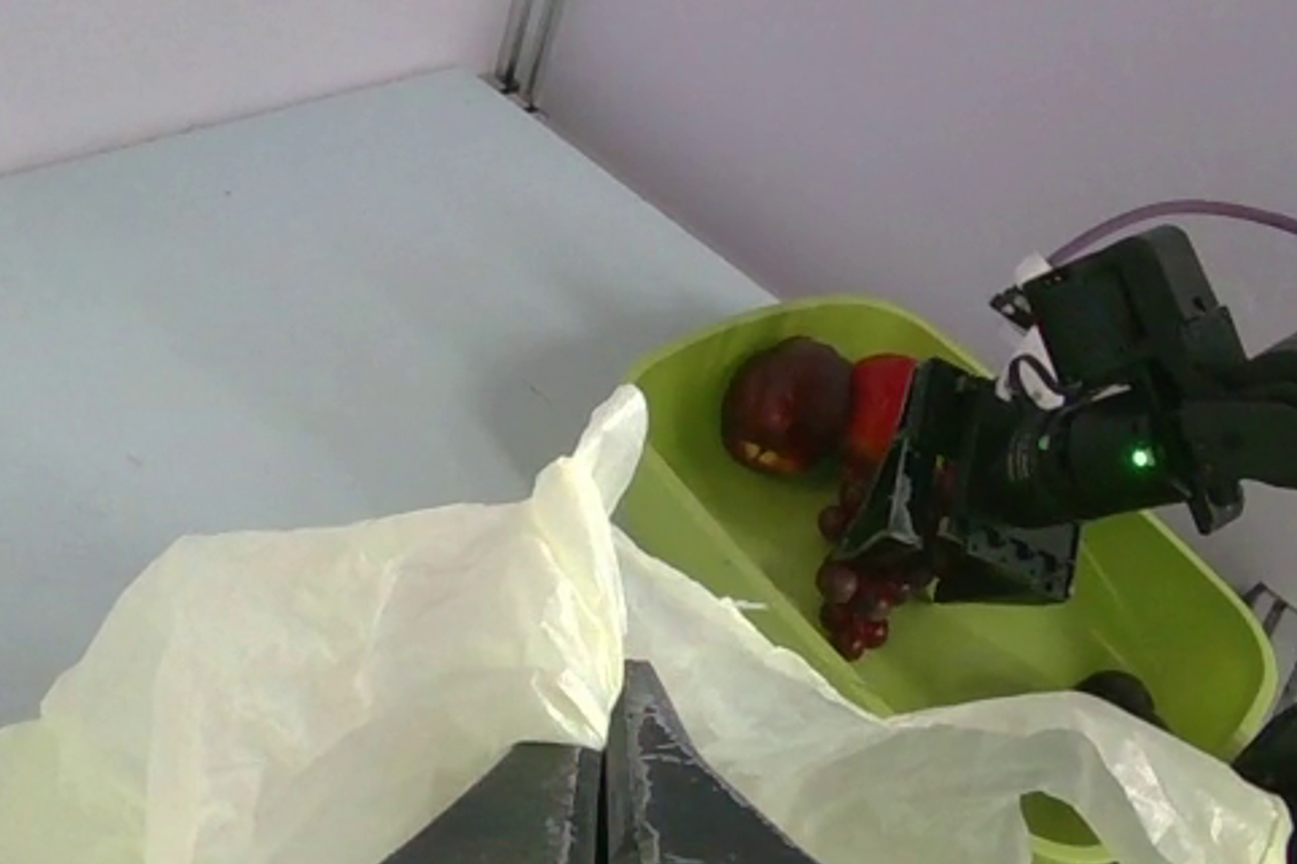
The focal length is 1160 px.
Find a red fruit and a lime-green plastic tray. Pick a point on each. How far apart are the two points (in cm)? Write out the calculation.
Red fruit: at (870, 397), depth ≈ 72.2 cm
Lime-green plastic tray: at (1155, 620), depth ≈ 69.3 cm
Offset in the image plane ≈ 21.5 cm
Depth offset = 72.2 - 69.3 = 2.9 cm
Straight-line distance = √(offset in the image plane² + depth offset²) = √(21.5² + 2.9²) = 21.7 cm
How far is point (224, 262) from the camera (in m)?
0.710
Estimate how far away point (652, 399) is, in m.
0.672
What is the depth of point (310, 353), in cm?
68.2
